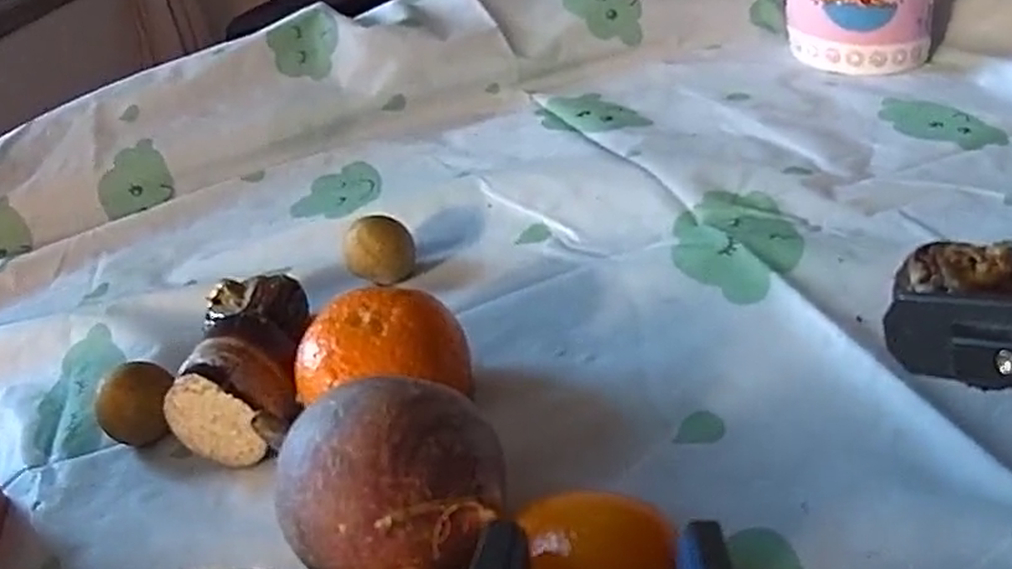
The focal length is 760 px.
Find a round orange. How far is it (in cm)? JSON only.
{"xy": [377, 330], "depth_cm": 18.0}
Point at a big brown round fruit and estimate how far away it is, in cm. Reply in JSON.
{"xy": [391, 470], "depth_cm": 13.0}
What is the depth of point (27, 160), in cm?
33.2
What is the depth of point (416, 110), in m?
0.38
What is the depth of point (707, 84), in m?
0.38
